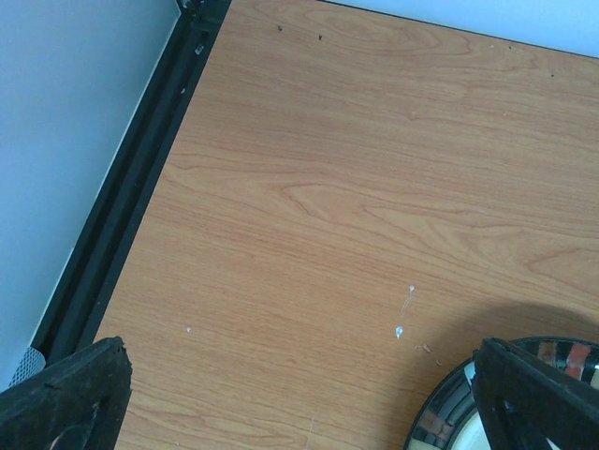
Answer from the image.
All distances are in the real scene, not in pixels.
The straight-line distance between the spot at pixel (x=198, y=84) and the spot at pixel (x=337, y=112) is 13.1 cm.
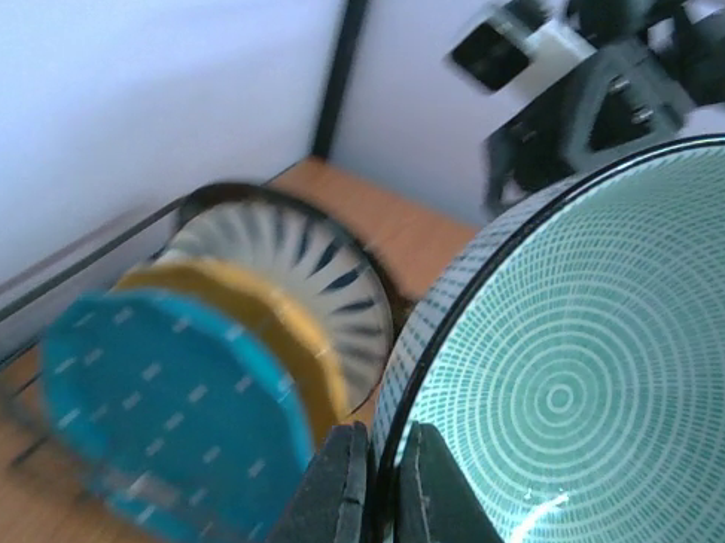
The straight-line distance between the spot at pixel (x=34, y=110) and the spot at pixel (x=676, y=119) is 42.0 cm.
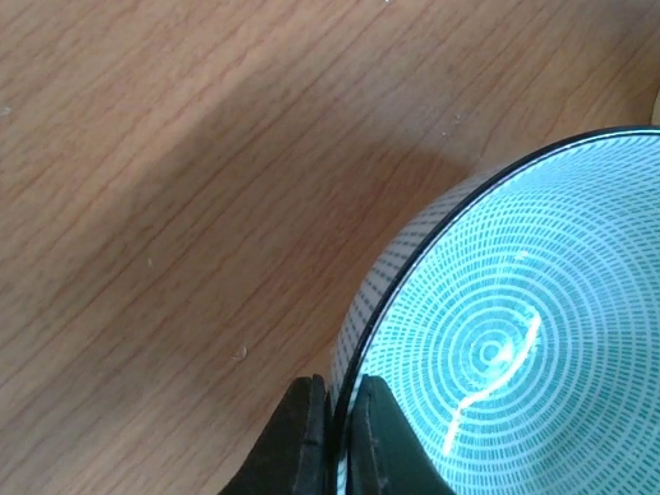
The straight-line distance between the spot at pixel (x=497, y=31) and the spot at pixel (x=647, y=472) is 12.3 cm.
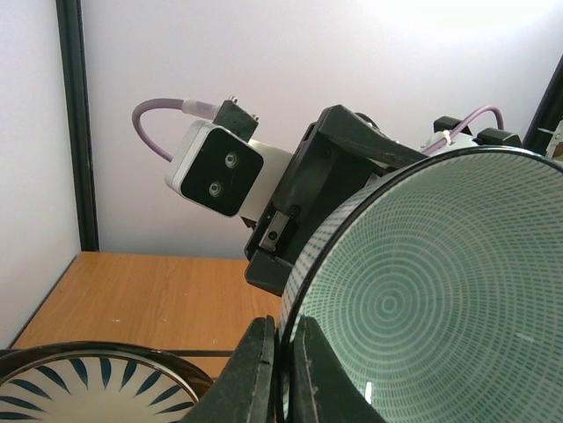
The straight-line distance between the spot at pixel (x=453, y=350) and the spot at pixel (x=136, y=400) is 29.9 cm.
